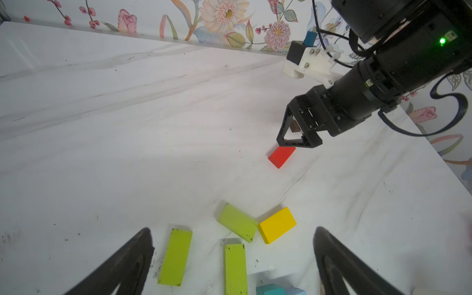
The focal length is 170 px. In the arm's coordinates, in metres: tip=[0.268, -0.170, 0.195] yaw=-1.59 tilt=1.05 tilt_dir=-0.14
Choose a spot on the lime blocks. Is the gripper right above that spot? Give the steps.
Lime blocks: at (176, 256)
Going straight down, the gripper lands at: (205, 250)
Gap right in the picture ≈ -0.040 m
Gap up in the picture ≈ -0.007 m
Picture right, in the arm's axes = (cos(yaw), sin(yaw)) = (cos(-1.59), sin(-1.59)) = (-0.019, -1.000)
Picture up, in the arm's axes = (-sin(yaw), cos(yaw)) = (1.000, -0.019)
Move = gap right × picture right + gap up × picture up = -0.040 × (-0.019, -1.000) + (-0.007) × (1.000, -0.019) = (-0.006, 0.040) m
Target = tip + move = (0.268, -0.170) + (-0.006, 0.040) = (0.262, -0.130) m
Distance to move = √((-0.006)² + 0.040²) = 0.040 m
Lined up (within 0.02 m)? 0.040 ≥ 0.02, so no
